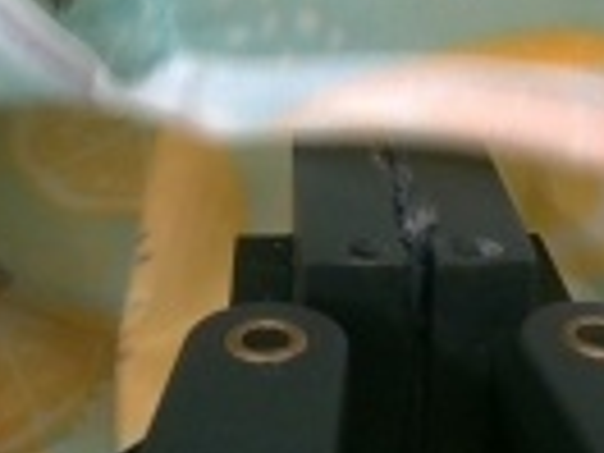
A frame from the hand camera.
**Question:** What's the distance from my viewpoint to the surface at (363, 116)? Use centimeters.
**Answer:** That's 9.8 centimeters.

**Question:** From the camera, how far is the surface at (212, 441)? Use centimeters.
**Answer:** It's about 6.2 centimeters away.

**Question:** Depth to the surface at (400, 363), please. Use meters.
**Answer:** About 0.081 meters from the camera.

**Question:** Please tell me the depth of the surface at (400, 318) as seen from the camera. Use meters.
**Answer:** Depth: 0.080 meters.

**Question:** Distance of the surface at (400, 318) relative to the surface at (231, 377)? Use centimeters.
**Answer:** Looks like 1.8 centimeters.

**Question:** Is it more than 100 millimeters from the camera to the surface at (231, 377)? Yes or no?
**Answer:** no

